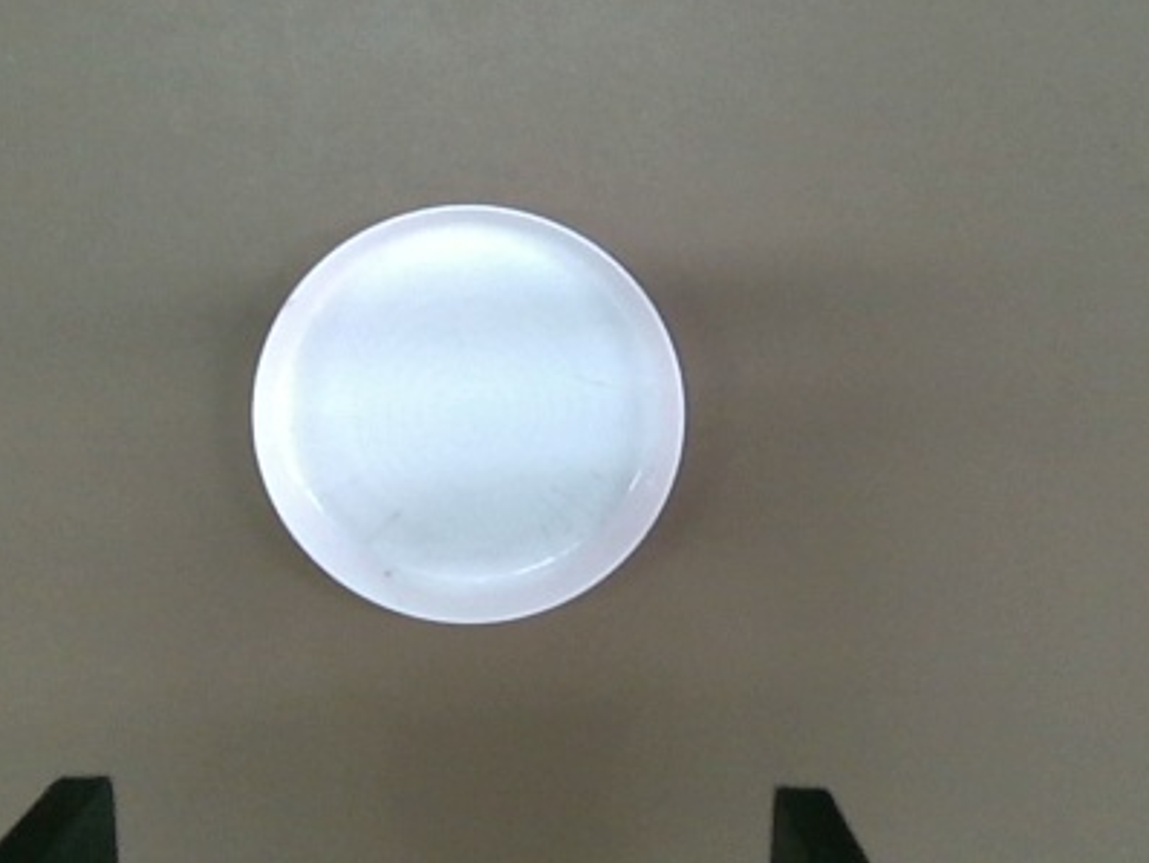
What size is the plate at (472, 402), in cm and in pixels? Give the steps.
Physical size ≈ 18.5 cm
Opposite edges: (252, 414), (682, 414)
Size in the image = 682 - 252 = 430 px
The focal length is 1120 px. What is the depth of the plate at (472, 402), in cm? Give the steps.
Depth = focal length × physical size / size in the image = 1120 × 18.5 / 430 = 48.2 cm
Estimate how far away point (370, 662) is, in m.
0.522
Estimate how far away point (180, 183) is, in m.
0.470
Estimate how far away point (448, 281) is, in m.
0.482
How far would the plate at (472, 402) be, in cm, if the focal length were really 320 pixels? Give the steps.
Depth = focal length × physical size / size in the image = 320 × 18.5 / 430 = 13.8 cm
